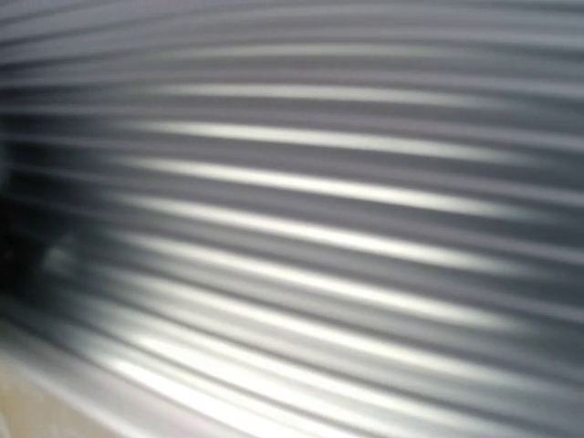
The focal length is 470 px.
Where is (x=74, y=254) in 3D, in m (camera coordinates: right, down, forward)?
(-0.029, 0.005, 0.061)

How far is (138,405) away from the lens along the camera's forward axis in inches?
2.13

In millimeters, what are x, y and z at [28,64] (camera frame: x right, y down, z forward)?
(-45, -27, 73)

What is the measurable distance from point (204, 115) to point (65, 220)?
0.026 m

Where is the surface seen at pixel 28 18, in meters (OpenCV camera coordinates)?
(-0.048, -0.037, 0.076)

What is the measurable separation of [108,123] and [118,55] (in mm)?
10

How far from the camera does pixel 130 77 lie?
6.1cm

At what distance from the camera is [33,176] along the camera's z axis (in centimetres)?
6.6

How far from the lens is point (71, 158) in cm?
6.4

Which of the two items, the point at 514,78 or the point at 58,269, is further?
the point at 58,269

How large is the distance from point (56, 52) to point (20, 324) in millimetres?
44

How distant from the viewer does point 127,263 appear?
0.186 ft

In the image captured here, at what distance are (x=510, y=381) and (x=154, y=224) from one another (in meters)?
0.042

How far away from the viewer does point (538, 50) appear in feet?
0.126

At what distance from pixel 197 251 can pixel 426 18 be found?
35mm

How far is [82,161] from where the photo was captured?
0.205 ft

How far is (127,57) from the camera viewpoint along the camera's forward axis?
62mm

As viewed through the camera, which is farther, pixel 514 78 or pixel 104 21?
pixel 104 21

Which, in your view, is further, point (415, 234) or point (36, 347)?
point (36, 347)

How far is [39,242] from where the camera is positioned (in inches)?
2.51
